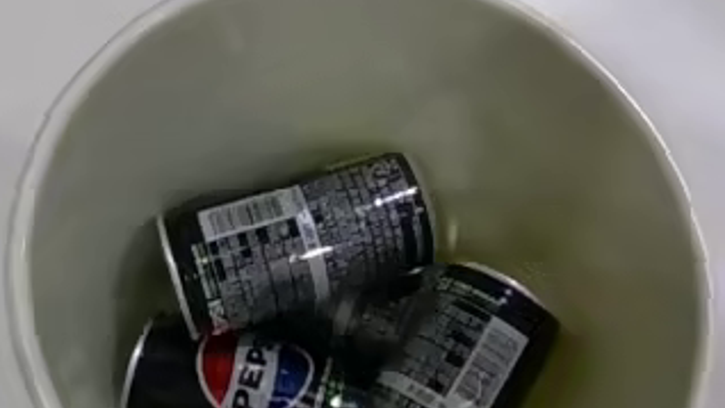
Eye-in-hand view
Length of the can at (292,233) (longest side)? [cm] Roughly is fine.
11 centimetres
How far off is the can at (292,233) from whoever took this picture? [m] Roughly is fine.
0.35 metres
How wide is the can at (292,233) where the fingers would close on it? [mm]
51 millimetres
